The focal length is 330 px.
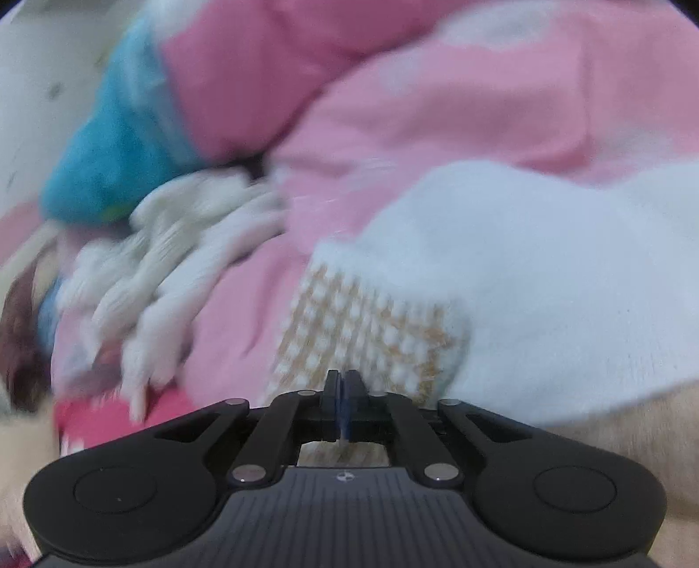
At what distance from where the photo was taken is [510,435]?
0.216 ft

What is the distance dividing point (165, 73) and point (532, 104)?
36.6cm

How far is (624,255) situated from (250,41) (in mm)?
336

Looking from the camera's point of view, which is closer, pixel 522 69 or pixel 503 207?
pixel 503 207

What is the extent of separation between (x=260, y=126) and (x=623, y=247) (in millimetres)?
352

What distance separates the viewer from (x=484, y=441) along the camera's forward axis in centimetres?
6.4

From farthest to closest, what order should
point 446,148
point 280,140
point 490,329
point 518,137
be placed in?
point 280,140 → point 446,148 → point 518,137 → point 490,329

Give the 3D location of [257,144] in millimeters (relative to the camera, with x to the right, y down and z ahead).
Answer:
(-107, -166, 354)

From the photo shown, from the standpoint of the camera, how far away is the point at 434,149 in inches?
8.41

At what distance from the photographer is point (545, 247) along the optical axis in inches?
3.89

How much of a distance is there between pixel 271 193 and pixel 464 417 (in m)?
0.322

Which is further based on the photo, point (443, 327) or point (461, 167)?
point (461, 167)

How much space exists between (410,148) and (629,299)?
19.2 centimetres

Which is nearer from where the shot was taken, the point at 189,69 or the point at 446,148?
the point at 446,148

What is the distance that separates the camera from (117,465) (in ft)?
0.151

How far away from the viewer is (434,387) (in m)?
0.112

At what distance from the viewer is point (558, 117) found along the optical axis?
0.481 feet

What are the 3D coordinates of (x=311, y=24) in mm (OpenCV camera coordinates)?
(-34, -237, 230)

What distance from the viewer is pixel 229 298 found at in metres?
0.252

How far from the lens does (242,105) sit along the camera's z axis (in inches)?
12.02

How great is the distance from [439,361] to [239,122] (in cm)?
33.4

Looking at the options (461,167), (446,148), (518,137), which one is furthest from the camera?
(446,148)

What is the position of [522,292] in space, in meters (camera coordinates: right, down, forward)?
(0.059, 0.002, 0.100)
